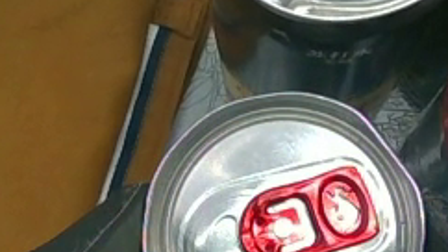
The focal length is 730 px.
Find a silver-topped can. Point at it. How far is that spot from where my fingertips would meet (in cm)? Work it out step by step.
Where the fingertips would meet: pixel (280, 207), depth ≈ 14.9 cm
Silver-topped can: pixel (284, 210), depth ≈ 12.4 cm
Ahead = object depth − fingertip depth = 12.4 − 14.9 = -2.5 cm
Right of the fingertips ≈ 0.1 cm
Down from the fingertips ≈ -0.3 cm
Straight-line distance = √(ahead² + right² + down²) = √((-2.5)² + 0.1² + (-0.3)²) = 2.5 cm
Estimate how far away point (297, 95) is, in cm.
13.1
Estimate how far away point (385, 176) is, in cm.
12.7
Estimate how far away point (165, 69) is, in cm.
25.5
